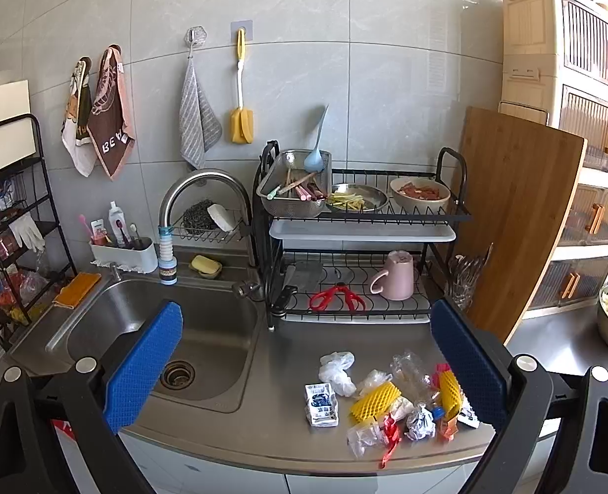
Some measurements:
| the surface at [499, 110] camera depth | 566 mm |
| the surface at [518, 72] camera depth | 464 mm |
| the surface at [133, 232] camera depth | 844 mm |
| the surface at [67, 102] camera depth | 678 mm |
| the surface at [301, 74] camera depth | 629 mm |
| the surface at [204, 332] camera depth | 916 mm |
